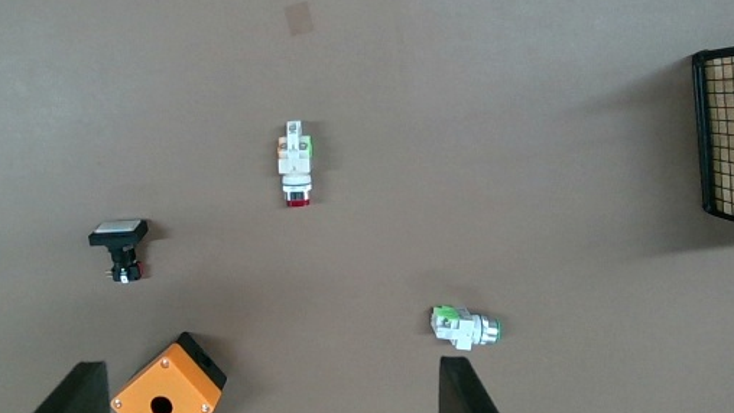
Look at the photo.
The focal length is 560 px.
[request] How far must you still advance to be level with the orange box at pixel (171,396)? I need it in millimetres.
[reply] The orange box at pixel (171,396): 348 millimetres.
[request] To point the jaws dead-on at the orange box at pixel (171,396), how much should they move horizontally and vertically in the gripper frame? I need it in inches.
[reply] Move the gripper 4.9 inches left and 7.6 inches down.
